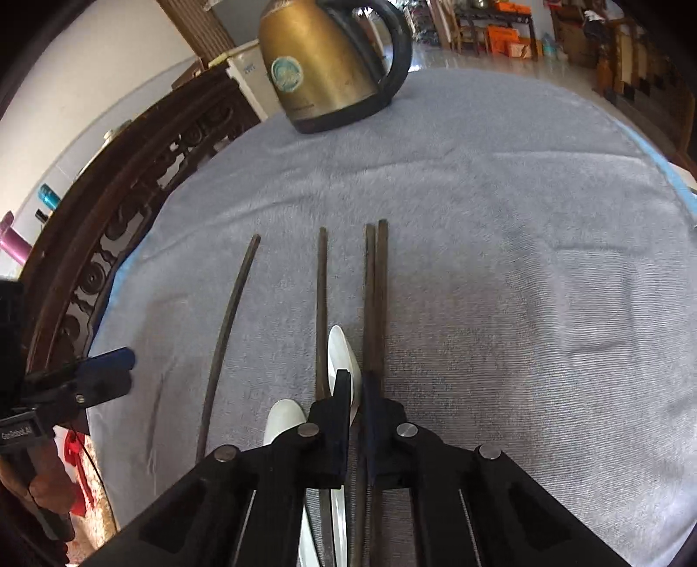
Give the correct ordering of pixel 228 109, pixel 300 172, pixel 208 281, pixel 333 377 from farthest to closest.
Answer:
pixel 228 109, pixel 300 172, pixel 208 281, pixel 333 377

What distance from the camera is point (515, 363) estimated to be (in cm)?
11.1

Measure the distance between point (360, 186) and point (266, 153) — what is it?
0.209 m

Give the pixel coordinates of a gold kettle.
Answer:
(325, 66)

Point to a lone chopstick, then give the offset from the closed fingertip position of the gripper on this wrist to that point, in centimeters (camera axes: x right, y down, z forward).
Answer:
(227, 323), offset (-9.7, -2.4, 5.9)

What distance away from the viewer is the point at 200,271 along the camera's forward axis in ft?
0.780

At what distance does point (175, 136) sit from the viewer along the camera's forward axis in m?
0.424

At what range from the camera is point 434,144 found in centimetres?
20.6

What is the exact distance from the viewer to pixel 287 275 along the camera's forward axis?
187 mm

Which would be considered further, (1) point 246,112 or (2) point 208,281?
(1) point 246,112

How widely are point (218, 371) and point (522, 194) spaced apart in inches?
9.93

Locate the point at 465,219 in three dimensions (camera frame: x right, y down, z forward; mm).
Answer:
(73, -57, 158)

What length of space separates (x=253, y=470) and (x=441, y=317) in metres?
0.112

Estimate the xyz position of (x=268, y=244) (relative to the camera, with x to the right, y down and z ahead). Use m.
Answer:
(-0.071, -0.053, 0.213)

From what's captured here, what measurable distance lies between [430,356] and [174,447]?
20.0 centimetres

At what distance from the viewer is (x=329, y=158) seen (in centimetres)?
24.7

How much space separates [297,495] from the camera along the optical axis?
5.6 centimetres

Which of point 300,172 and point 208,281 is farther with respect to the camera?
point 300,172

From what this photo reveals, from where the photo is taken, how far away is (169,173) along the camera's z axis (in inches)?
17.23
